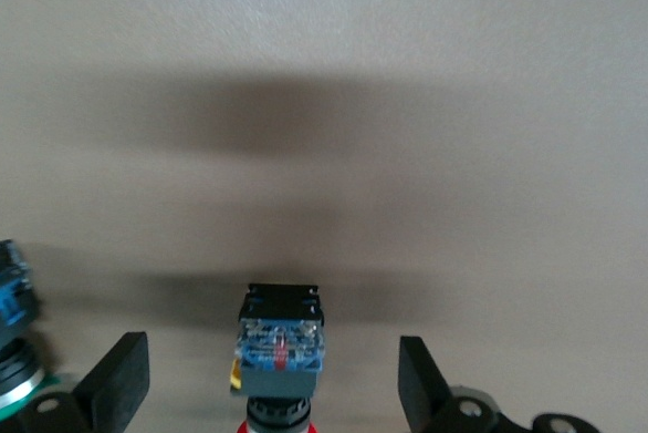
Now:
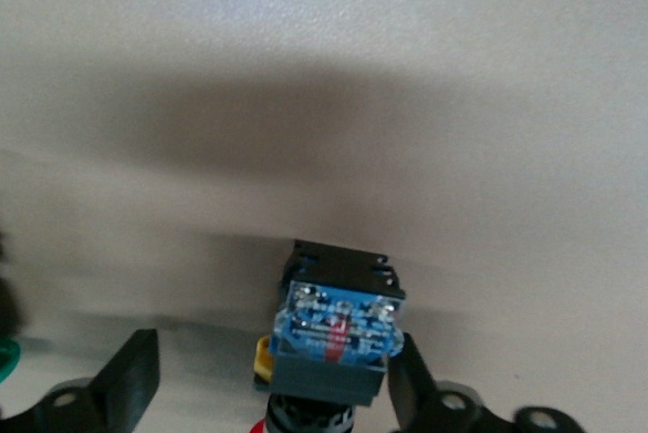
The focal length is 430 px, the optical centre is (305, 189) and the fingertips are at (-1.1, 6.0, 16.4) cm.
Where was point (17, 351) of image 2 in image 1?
[58, 383]
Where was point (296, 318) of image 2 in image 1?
[250, 343]
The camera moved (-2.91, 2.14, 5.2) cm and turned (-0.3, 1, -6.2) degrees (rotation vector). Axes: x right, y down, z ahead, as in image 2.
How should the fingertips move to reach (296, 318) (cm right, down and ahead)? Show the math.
Match in image 1: (250, 343)
Lens distortion: small
Without the rotation = (250, 343) rotated by (0.3, -1, 6.2) degrees = (226, 334)
Disparity in x = 226 - 296 = -70 px
Pixels from centre = 226 - 305 = -79 px
Depth = (focal length * move right - pixels from centre * move ahead) / disparity = (430 * (-2.91) - (-79) * 5.2) / (-70) = (-1251.3 - (-410.8)) / (-70) = -840.5 / (-70) = 12.0 cm
Right of the camera = (x - centre x) * depth / focal length = (296 - 305) * 12.0 / 430 = -0.3 cm
Down from the camera = (y - centre y) * depth / focal length = (318 - 189) * 12.0 / 430 = 3.6 cm
Offset = (right, down, depth) - fingertips = (-0.3, 3.6, 12.0) - (-1.1, 6.0, 16.4) = (0.8, -2.4, -4.4) cm
Between the fingers? no
